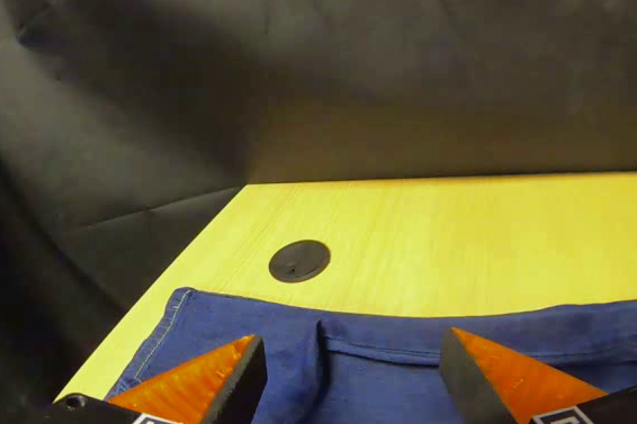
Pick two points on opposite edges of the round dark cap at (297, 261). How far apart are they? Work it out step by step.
Actual size ≈ 5.6 cm
Edge pixels: (267, 267), (330, 255)
Size in the image = √((330 − 267)² + (267 − 255)²) = 64 px
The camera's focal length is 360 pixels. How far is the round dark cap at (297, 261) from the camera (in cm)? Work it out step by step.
Depth = focal length × actual size / size in the image = 360 × 5.6 / 64 = 31.5 cm
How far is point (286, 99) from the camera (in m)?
0.337
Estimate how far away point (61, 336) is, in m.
0.461
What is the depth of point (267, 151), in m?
0.388
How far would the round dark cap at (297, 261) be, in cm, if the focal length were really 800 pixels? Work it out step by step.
Depth = focal length × actual size / size in the image = 800 × 5.6 / 64 = 70.0 cm
